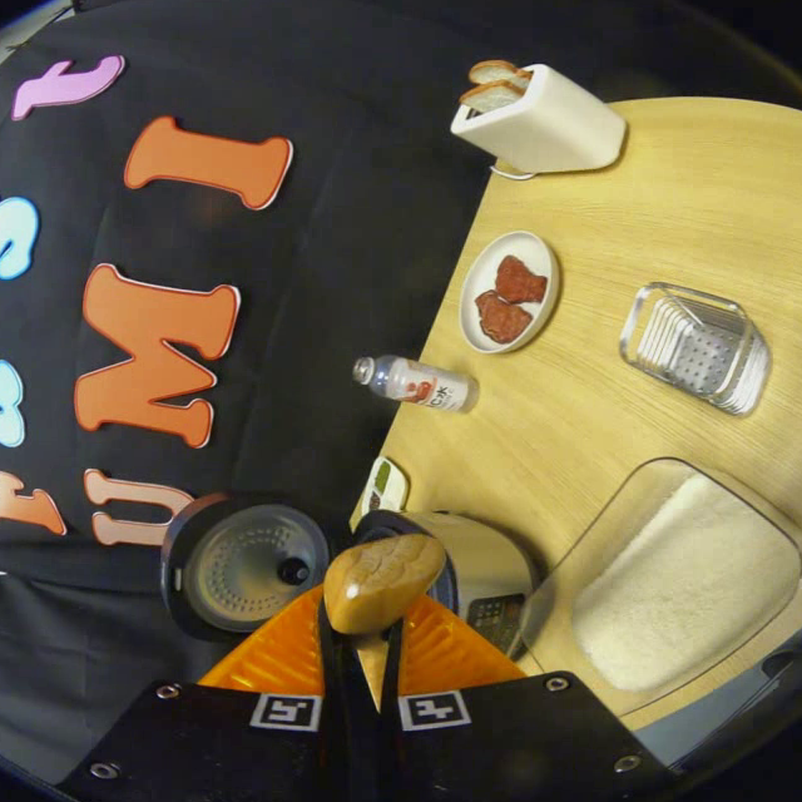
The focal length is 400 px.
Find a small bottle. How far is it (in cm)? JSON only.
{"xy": [399, 377], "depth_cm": 57.5}
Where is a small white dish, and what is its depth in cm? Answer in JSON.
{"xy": [516, 243], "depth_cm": 54.6}
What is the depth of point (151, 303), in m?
0.651
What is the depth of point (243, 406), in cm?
80.4
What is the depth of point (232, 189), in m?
0.588
